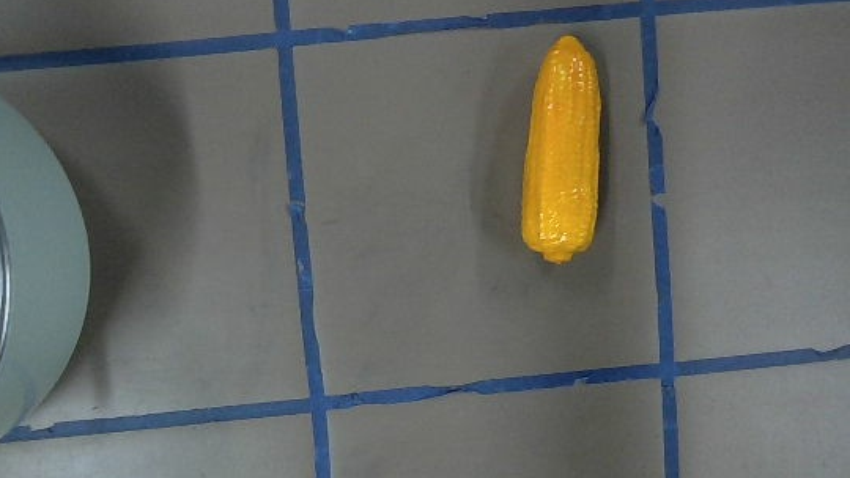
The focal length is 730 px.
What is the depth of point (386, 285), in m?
0.478
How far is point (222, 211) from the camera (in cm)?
47.1
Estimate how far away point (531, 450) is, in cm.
49.1
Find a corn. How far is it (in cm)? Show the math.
Position in the image: (561, 158)
Opposite edges: (557, 261), (567, 37)
Size in pixels = √((567 − 557)² + (261 − 37)²) = 224 px
Actual size ≈ 13.7 cm
Distance = focal length × actual size / size in pixels = 730 × 13.7 / 224 = 44.6 cm
